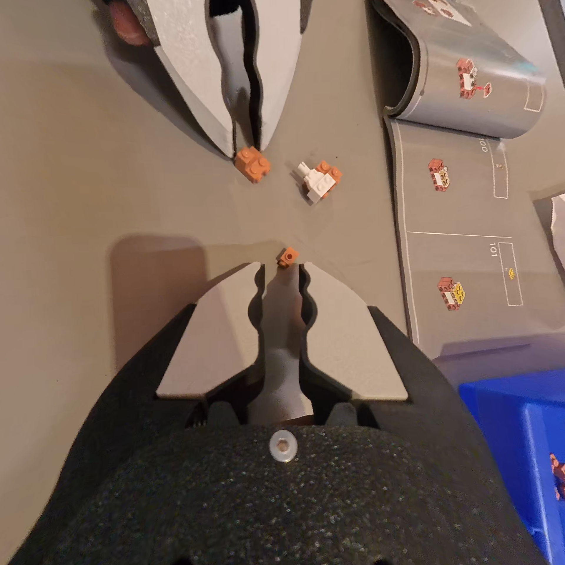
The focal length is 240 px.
From where the picture was taken, the point at (305, 102) is about 0.173 meters away.
Relative to the camera, the point at (260, 340) sits at a depth of 0.079 meters.
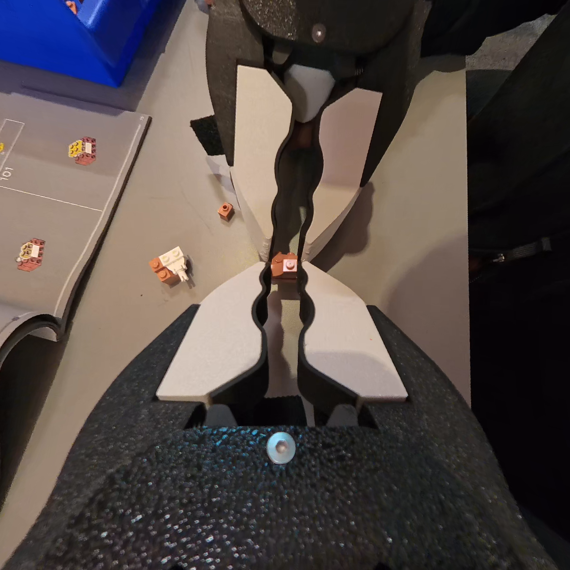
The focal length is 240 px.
From where the picture was taken, the point at (189, 322) is about 0.086 meters away.
Relative to the camera, the point at (249, 160) sits at a depth of 0.120 meters.
